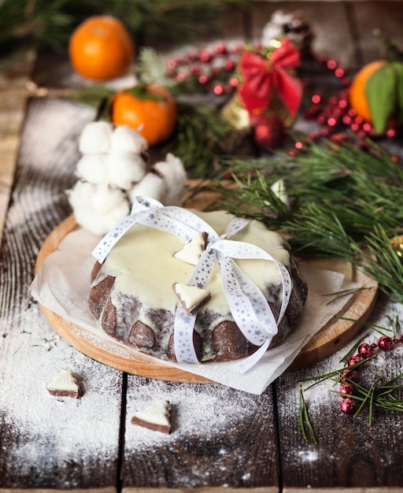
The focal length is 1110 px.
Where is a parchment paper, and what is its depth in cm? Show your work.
Location: (73, 306)
Edges: (35, 280), (312, 335)
Size in pixels = sqrt((312 - 35)**2 + (335 - 280)**2) = 282 px
Actual size ~ 25.4 cm
Depth = focal length * actual size / size in pixels = 1110 * 25.4 / 282 = 100.0 cm
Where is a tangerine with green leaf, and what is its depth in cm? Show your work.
Location: (146, 112)
Edges: (112, 98), (175, 124)
Size in pixels = sqrt((175 - 112)**2 + (124 - 98)**2) = 68 px
Actual size ~ 7.7 cm
Depth = focal length * actual size / size in pixels = 1110 * 7.7 / 68 = 125.7 cm
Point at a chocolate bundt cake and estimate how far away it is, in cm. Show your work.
Location: (164, 285)
Edges: (90, 294), (305, 287)
Size in pixels = sqrt((305 - 90)**2 + (294 - 287)**2) = 215 px
Actual size ~ 18.4 cm
Depth = focal length * actual size / size in pixels = 1110 * 18.4 / 215 = 95.0 cm
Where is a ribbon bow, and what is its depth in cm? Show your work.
Location: (202, 272)
Edges: (134, 202), (273, 335)
Size in pixels = sqrt((273 - 134)**2 + (335 - 202)**2) = 192 px
Actual size ~ 16.4 cm
Depth = focal length * actual size / size in pixels = 1110 * 16.4 / 192 = 94.8 cm
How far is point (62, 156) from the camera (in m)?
1.27
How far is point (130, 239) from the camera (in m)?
0.99
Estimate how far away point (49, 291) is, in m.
1.00
